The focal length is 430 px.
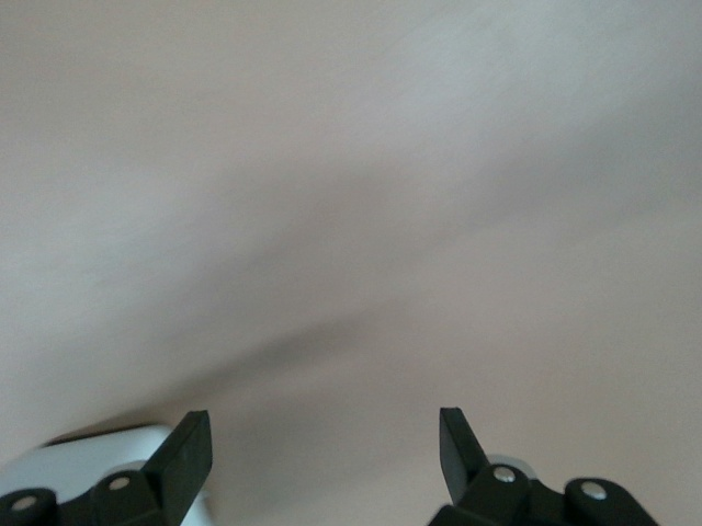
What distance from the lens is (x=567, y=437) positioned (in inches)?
14.14

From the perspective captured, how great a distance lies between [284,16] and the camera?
0.271 metres

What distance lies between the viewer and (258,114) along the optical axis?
0.289 m

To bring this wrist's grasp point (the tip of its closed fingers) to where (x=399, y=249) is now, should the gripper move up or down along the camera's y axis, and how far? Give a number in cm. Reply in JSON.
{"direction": "up", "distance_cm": 7.1}

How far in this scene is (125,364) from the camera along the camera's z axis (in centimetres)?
35.1

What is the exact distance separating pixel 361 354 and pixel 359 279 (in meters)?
0.064

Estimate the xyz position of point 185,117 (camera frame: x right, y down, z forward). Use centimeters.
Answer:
(-11.6, -10.2, 29.2)

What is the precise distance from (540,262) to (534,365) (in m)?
0.087

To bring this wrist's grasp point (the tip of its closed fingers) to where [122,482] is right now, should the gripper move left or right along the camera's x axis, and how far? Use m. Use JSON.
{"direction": "left", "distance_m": 0.047}

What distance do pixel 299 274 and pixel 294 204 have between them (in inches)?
2.11

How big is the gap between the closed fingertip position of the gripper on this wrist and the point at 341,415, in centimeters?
20.8

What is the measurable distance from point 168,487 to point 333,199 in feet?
0.725

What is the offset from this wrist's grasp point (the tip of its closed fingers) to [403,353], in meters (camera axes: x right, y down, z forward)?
(0.050, 0.011, 0.177)

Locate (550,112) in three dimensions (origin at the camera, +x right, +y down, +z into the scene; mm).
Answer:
(131, -102, 282)

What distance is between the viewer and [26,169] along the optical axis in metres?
0.306

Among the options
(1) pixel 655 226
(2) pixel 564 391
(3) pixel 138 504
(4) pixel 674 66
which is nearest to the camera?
(3) pixel 138 504

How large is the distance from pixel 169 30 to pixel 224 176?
0.326 ft

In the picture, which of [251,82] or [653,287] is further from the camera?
[653,287]

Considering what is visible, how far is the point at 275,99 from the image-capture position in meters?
0.286

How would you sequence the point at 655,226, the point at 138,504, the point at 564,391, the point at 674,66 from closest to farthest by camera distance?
the point at 138,504
the point at 674,66
the point at 655,226
the point at 564,391

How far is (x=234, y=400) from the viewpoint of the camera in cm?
35.9

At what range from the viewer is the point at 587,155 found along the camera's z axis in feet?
0.949

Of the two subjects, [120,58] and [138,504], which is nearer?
[138,504]

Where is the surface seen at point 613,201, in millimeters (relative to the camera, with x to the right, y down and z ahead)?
(184, -45, 298)

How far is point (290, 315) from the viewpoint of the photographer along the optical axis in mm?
334

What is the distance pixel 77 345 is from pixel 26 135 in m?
0.167

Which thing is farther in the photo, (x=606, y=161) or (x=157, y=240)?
(x=157, y=240)
